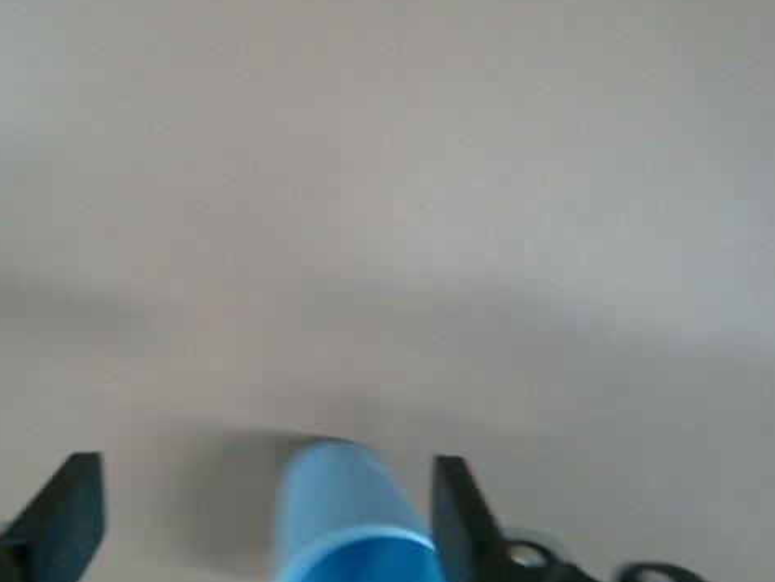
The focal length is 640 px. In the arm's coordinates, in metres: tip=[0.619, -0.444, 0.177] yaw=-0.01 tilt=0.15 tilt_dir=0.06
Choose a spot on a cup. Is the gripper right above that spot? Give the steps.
Cup: pixel (343, 507)
Where the gripper would land: (240, 355)
Offset right in the picture: about 0.034 m
Offset up in the picture: about -0.042 m
Picture right, in the arm's axes = (cos(yaw), sin(yaw)) = (cos(-0.01), sin(-0.01)) = (1.000, -0.010)
Picture up, in the arm's axes = (-sin(yaw), cos(yaw)) = (0.010, 1.000)
Move = offset right * picture right + offset up * picture up = 0.034 * (1.000, -0.010) + (-0.042) * (0.010, 1.000) = (0.034, -0.042) m
New position = tip + move = (0.619, -0.444) + (0.034, -0.042) = (0.653, -0.486) m
Length of the move = sqrt(0.034^2 + (-0.042)^2) = 0.054 m
Lined up (within 0.02 m)? 0.054 >= 0.02, so no
